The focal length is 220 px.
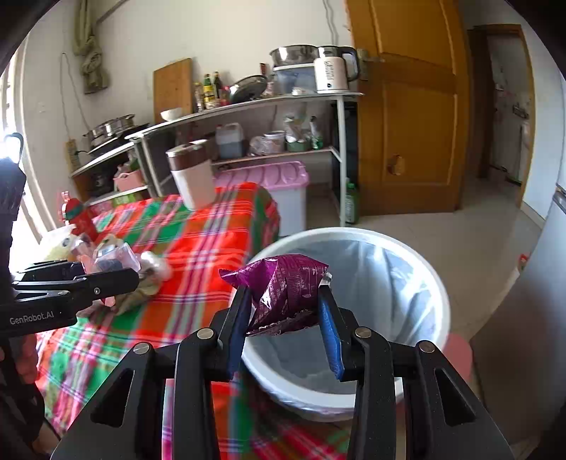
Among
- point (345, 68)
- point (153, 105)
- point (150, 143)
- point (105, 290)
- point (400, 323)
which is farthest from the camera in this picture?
point (153, 105)

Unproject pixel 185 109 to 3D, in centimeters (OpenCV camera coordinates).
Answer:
(-61.3, -82.4, 112.0)

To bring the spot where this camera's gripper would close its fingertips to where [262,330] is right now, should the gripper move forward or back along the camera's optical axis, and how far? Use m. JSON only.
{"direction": "back", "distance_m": 0.022}

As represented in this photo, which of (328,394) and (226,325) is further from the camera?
(328,394)

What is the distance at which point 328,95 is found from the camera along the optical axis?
2.550ft

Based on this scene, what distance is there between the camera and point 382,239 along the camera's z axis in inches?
11.21

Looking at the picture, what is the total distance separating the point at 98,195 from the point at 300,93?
1439 mm

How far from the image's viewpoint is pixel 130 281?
0.437ft

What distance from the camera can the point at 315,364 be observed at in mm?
303

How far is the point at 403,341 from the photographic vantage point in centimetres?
24.4

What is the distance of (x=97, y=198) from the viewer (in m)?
1.09

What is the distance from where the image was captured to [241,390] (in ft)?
0.53

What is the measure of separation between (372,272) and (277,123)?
125.3cm

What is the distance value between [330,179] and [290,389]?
4.694ft

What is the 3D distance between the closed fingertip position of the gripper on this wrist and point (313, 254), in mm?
191

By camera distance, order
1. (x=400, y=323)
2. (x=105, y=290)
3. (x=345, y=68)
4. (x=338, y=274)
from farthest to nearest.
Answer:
1. (x=345, y=68)
2. (x=338, y=274)
3. (x=400, y=323)
4. (x=105, y=290)

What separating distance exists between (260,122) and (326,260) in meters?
1.23

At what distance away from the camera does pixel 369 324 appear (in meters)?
0.31

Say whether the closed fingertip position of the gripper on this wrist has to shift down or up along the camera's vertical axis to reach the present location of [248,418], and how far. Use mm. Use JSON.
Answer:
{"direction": "down", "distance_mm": 138}

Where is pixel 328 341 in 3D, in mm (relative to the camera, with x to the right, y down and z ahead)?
(20, 44, 83)

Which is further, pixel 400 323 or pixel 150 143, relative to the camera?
pixel 150 143

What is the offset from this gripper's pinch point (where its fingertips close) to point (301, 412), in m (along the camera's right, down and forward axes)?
(0.020, 0.145, 0.044)

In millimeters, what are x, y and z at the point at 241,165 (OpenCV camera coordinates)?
(-248, -455, 1303)

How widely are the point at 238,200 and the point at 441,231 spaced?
1.23 metres

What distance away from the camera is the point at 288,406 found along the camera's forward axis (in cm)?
16.5

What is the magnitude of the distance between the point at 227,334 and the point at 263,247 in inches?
13.08

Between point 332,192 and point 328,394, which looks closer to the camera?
point 328,394
